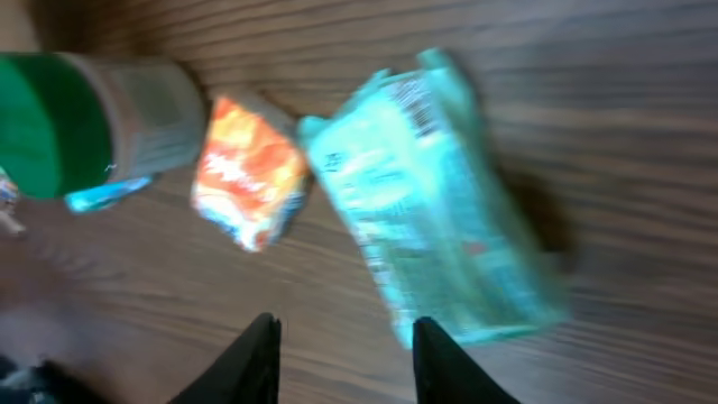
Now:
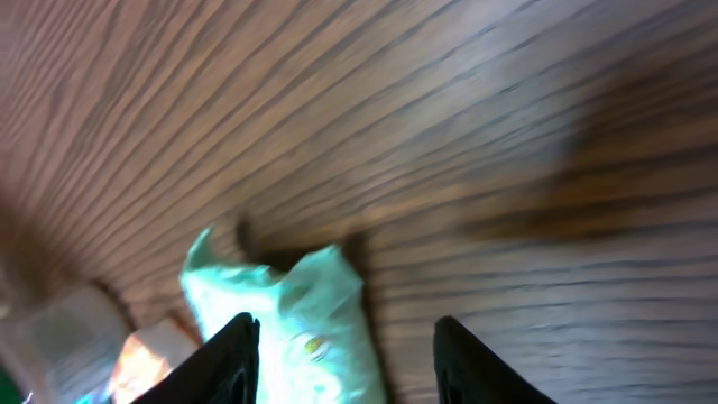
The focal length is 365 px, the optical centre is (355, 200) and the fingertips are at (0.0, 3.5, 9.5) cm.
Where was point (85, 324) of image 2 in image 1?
[173, 97]
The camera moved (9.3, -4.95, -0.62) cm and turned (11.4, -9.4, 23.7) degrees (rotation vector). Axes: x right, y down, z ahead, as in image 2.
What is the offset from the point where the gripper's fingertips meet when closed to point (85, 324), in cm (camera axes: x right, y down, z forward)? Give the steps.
In image 1: (173, 97)
Lens distortion: small
With the camera's turn undone = (173, 97) rotated by (-11.4, 9.4, -23.7) degrees = (234, 237)
Shift in x = 234 - 85 = 149 px
Pixels from centre = 234 - 355 = -121 px
Depth = (focal length · move right - pixels from centre · move ahead) / shift = (365 · 9.3 - (-121) · (-0.62)) / 149 = (3394.5 - 75.02) / 149 = 3319.48 / 149 = 22.3 cm
Right of the camera ≈ -16.7 cm
Down from the camera ≈ 7.7 cm
Offset = (right, down, depth) - fingertips = (-16.7, 7.7, 22.3) - (0.0, 3.5, 9.5) = (-16.7, 4.2, 12.8) cm
Would the fingertips close on that exact spot? no
